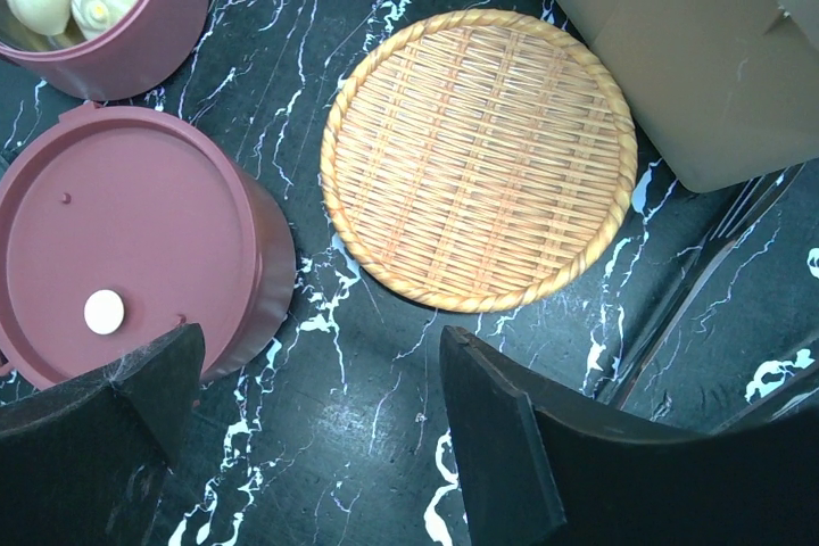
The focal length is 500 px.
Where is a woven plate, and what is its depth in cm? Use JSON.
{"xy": [481, 147], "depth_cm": 29.7}
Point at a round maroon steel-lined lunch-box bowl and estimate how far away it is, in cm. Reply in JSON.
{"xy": [130, 215], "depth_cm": 24.3}
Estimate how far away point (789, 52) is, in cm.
17.3
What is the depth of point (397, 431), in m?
0.304
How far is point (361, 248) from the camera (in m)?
0.290
